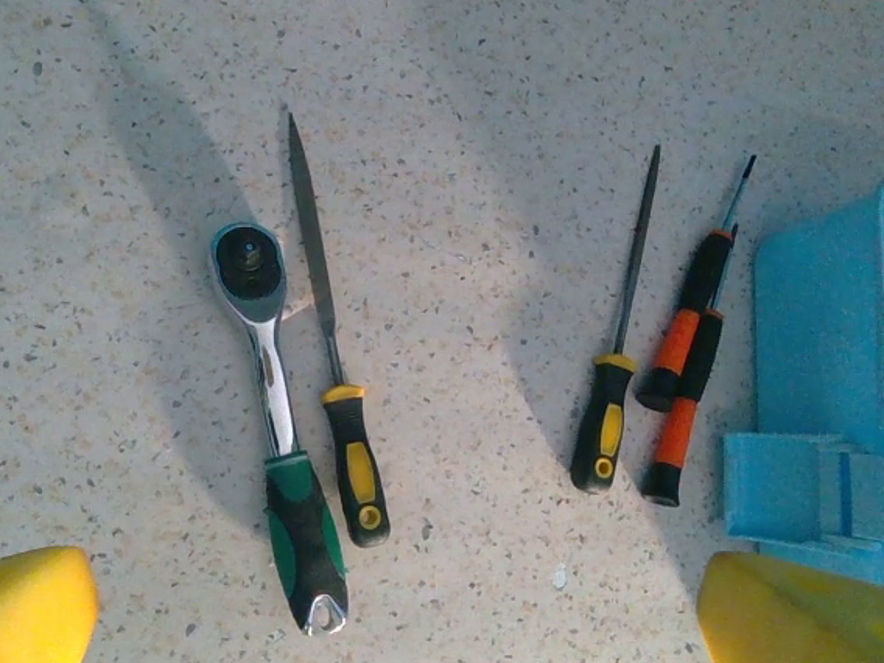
**Horizontally in the camera view, the space between the yellow-and-black screwdriver @ (x=612, y=402) and the green-handled ratchet @ (x=270, y=410) lies on which side of the green-handled ratchet @ (x=270, y=410), right or left?**
Right.

**Scanning the photo from the right edge inward, does the yellow-and-black screwdriver @ (x=612, y=402) show up later than the green-handled ratchet @ (x=270, y=410)?**
No.

